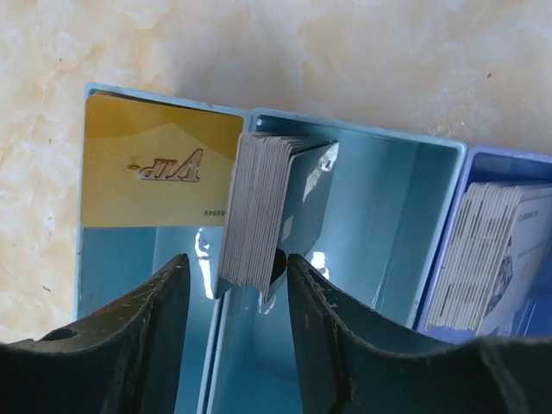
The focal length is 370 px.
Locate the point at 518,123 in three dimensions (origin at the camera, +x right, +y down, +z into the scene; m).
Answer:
(0.117, -0.040, 0.188)

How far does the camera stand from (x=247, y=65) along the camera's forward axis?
206 millimetres

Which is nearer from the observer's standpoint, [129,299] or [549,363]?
[549,363]

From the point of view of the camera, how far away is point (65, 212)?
0.248m

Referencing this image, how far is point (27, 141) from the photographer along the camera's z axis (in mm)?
242

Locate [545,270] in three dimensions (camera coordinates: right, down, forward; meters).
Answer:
(0.131, 0.031, 0.190)

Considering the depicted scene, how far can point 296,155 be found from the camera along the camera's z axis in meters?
0.129

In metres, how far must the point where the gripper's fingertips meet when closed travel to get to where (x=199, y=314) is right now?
0.110

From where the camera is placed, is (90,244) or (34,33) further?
(34,33)

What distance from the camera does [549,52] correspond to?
0.591ft

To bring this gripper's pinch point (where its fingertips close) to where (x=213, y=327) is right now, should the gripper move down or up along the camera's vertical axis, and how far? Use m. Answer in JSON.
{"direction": "down", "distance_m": 0.031}

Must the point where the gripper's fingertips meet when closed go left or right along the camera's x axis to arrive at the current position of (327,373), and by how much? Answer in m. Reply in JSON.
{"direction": "right", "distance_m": 0.025}

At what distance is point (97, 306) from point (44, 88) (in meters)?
0.148

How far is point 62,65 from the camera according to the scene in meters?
0.226

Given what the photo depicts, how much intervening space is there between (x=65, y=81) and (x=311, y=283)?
213 millimetres

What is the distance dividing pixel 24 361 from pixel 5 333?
0.323m

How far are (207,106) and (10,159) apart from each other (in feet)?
0.638

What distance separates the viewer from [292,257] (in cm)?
13.7

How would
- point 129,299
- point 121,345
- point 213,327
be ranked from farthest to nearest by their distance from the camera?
point 213,327 > point 129,299 > point 121,345

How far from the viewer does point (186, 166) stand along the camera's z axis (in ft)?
0.548

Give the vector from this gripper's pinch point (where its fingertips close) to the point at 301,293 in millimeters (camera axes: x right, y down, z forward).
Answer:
(22, 4, -38)

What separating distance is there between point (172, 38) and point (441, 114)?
0.497ft

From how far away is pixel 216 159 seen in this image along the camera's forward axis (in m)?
0.173

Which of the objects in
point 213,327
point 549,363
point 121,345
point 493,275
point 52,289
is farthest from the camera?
point 52,289

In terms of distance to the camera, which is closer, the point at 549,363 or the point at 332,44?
the point at 549,363

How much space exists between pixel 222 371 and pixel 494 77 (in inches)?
7.54

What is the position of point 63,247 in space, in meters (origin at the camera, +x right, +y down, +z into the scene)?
(-0.152, 0.029, 0.255)
